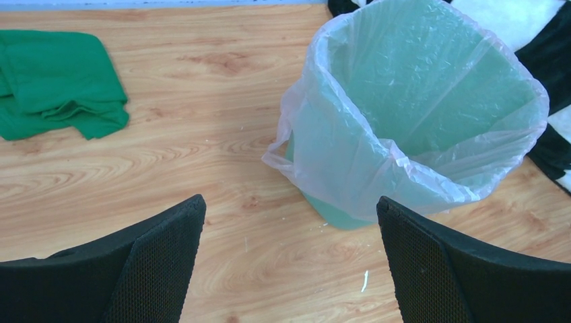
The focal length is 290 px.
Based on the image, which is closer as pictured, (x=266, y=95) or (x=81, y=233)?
(x=81, y=233)

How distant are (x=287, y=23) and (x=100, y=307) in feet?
2.154

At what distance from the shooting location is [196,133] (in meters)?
0.491

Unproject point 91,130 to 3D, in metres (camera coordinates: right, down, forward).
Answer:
(-0.309, -0.052, 0.446)

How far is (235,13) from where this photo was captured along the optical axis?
60.9 cm

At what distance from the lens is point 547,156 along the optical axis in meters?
0.586

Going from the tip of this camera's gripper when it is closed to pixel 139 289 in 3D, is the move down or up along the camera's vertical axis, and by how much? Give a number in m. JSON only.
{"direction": "down", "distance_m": 0.019}

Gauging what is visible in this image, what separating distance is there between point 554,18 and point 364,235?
1.516 ft

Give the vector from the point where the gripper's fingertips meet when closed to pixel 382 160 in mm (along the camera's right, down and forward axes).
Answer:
(77, -22, 93)

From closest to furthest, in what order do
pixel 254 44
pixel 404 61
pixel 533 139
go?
pixel 533 139
pixel 404 61
pixel 254 44

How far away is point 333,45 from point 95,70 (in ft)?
1.298

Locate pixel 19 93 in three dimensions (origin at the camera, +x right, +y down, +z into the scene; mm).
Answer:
(-394, -103, 418)

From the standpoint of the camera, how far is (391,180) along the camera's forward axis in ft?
0.803

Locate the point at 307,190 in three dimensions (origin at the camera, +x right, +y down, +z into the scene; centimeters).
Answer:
(2.1, 3.2, 36.3)

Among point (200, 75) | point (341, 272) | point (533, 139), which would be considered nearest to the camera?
point (533, 139)

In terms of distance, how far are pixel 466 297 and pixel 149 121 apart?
0.507 metres

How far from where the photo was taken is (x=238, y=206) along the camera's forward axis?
45.9 cm

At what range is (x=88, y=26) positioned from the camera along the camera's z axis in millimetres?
526

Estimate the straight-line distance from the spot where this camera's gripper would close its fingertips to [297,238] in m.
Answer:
0.326

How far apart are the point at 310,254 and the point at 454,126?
275mm

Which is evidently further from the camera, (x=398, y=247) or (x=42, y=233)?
(x=42, y=233)

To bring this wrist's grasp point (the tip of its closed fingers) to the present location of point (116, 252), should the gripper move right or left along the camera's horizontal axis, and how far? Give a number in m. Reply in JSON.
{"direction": "left", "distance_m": 0.046}

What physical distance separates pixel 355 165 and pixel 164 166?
32.3 centimetres

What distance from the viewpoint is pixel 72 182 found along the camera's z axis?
0.423 metres

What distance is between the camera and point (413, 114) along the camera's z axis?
15.93 inches

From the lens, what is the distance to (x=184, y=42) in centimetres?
55.5

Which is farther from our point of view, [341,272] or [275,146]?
[341,272]
